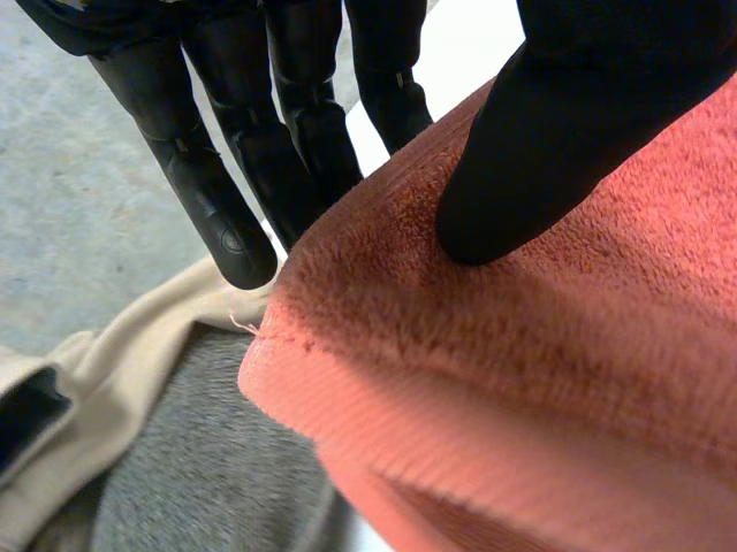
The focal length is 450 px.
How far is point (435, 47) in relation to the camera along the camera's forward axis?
0.53m

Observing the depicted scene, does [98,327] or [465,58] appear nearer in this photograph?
[465,58]

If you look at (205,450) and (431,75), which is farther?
(431,75)

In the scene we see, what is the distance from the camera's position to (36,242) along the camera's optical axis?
496mm

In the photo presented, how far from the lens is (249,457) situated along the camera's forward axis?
170 mm

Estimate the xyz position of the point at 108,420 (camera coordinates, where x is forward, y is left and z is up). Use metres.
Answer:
(0.168, 0.098, -0.053)

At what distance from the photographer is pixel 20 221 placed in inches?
19.11

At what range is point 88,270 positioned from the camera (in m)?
0.52

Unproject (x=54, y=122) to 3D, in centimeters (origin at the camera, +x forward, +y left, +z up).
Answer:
(48.6, 34.2, 17.1)

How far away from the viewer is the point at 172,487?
0.16 meters

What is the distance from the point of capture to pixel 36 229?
0.49 m

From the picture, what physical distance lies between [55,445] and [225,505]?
5.9cm

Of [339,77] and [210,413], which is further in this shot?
[339,77]

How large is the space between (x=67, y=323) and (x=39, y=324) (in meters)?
0.03

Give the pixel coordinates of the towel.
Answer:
(541, 369)

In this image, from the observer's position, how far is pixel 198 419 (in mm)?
174

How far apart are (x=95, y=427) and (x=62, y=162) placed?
450 mm
